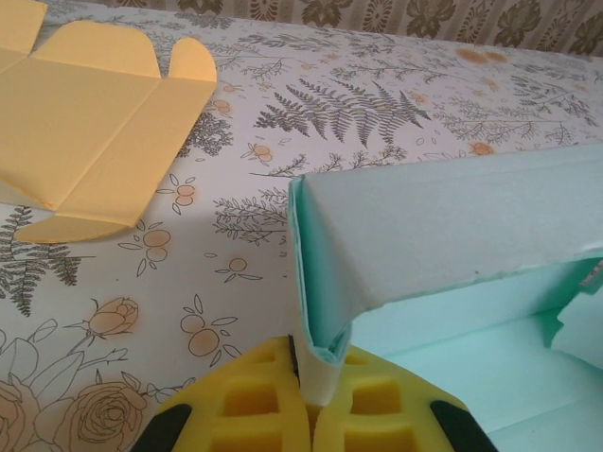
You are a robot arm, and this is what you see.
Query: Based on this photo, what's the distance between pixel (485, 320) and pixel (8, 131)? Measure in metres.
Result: It comes to 0.269 m.
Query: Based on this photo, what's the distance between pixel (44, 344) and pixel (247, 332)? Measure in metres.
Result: It comes to 0.078 m.
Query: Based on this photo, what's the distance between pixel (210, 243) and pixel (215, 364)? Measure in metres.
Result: It comes to 0.063 m.
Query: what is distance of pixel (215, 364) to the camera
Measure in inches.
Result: Its depth is about 5.9 in.
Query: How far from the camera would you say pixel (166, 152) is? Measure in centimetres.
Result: Somewhere near 21.2 cm.
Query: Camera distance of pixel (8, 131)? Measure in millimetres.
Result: I'd estimate 211 mm.
